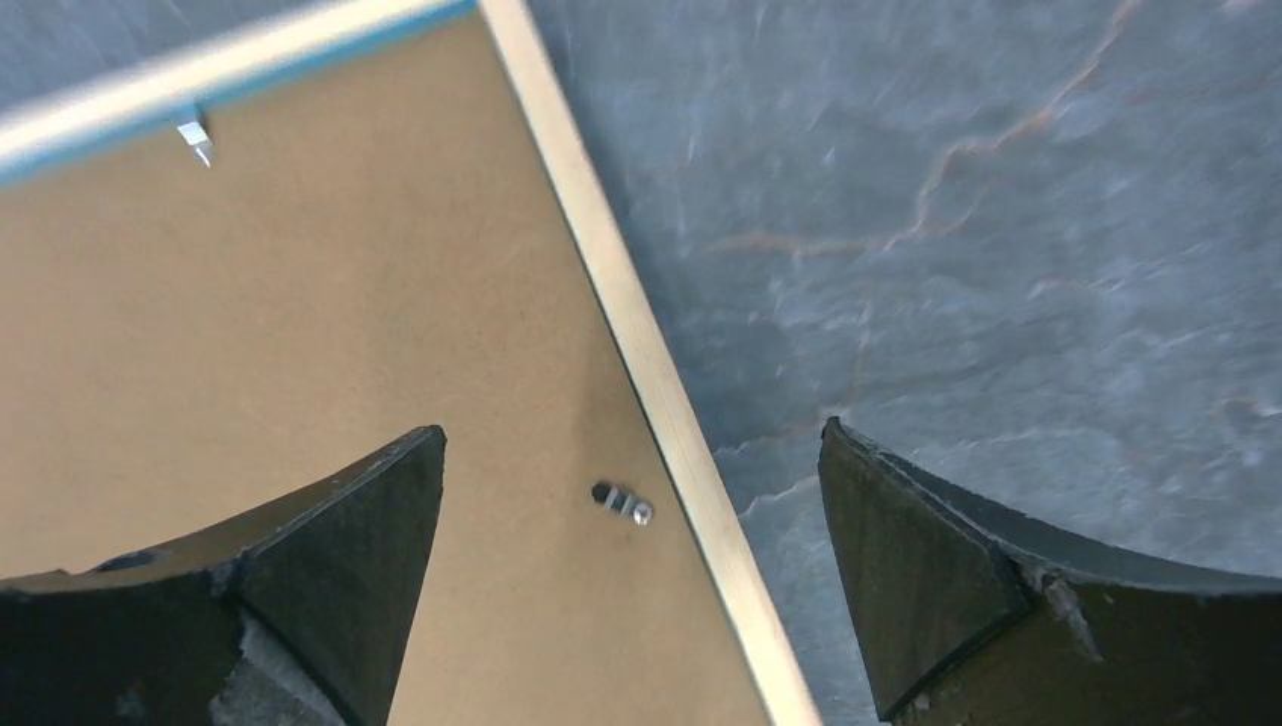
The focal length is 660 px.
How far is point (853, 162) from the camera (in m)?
0.248
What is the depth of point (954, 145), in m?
0.249
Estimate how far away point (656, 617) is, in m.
0.232
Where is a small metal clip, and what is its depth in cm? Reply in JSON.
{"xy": [620, 499], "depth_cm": 22.7}
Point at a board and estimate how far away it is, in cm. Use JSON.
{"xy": [313, 295], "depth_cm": 23.7}
